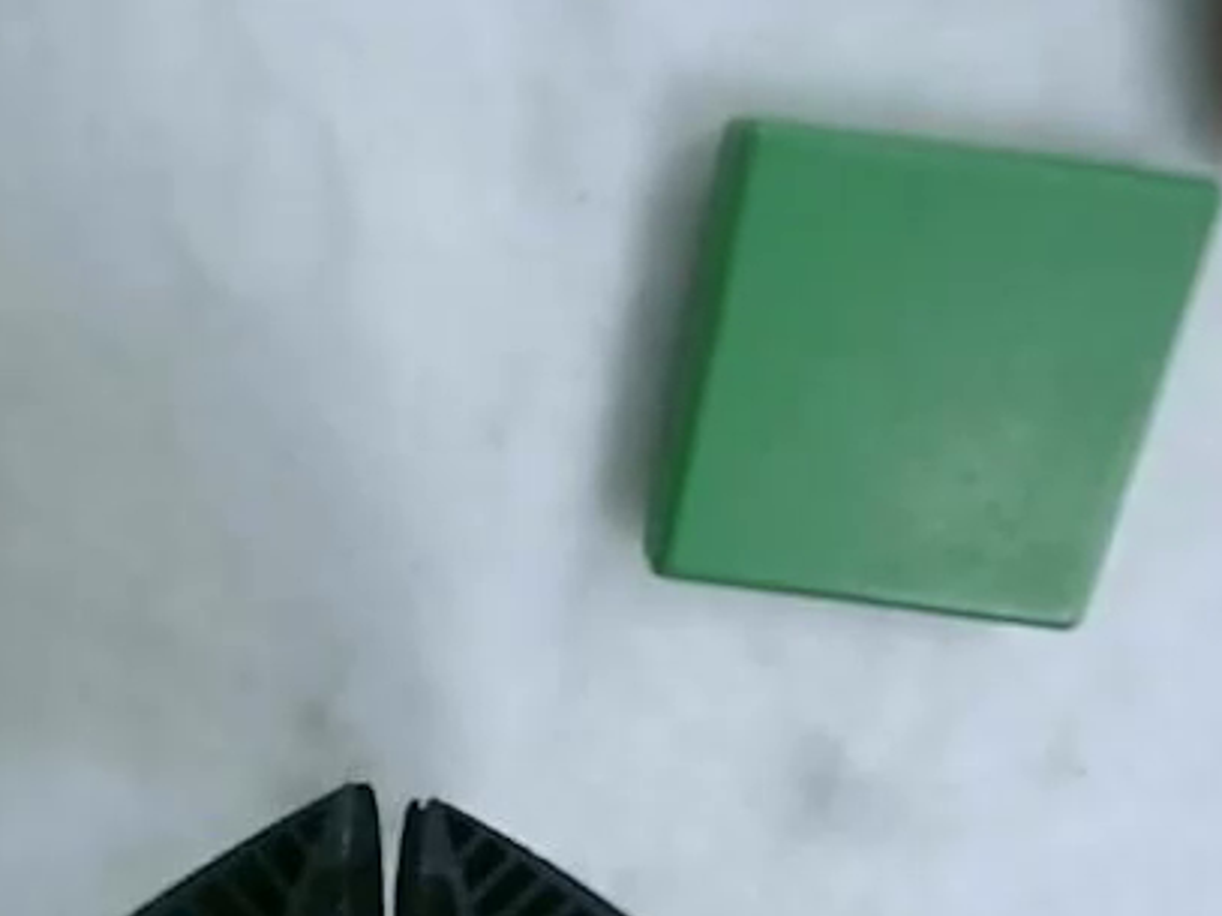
Q: Which half of the frame is the better place to drop a tool that must not touch the green square, left or right?
A: left
Q: Splitting the image down the middle, would the right piece hold less or more of the green square than the left piece?
A: more
